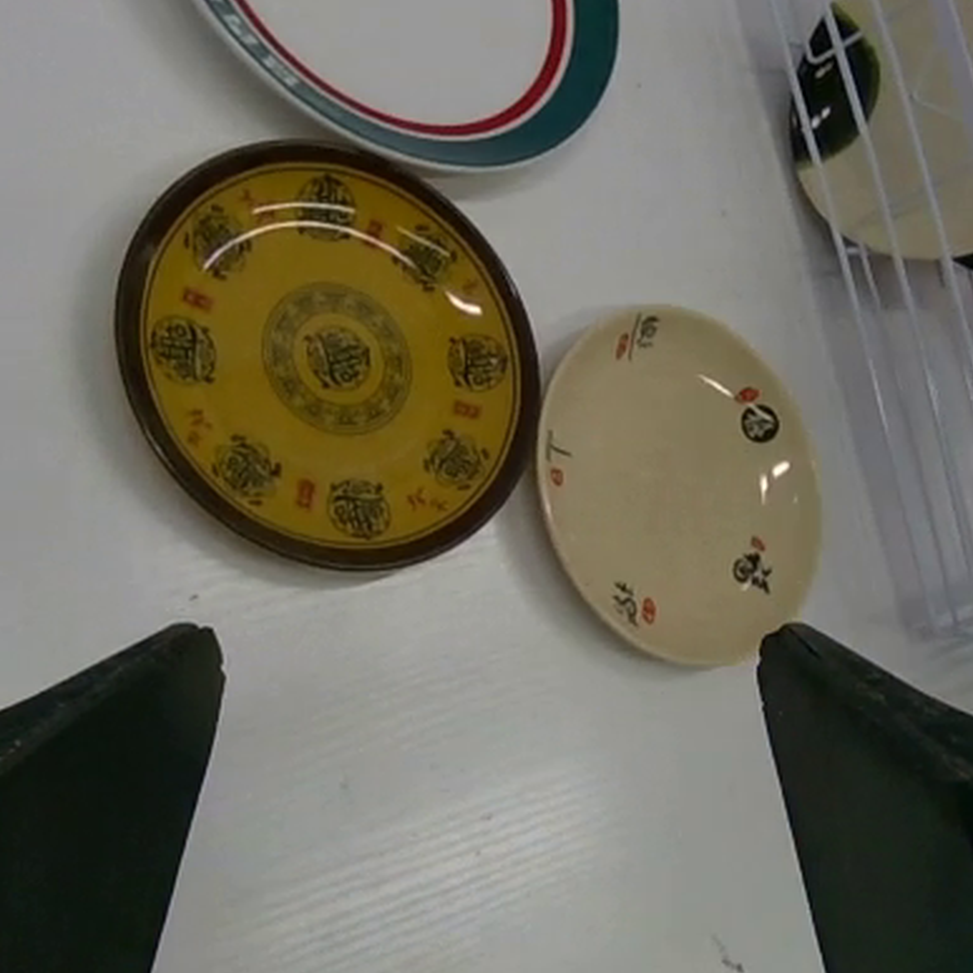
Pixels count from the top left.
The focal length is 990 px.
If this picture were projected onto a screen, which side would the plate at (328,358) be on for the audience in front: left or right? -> left
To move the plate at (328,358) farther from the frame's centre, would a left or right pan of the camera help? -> right
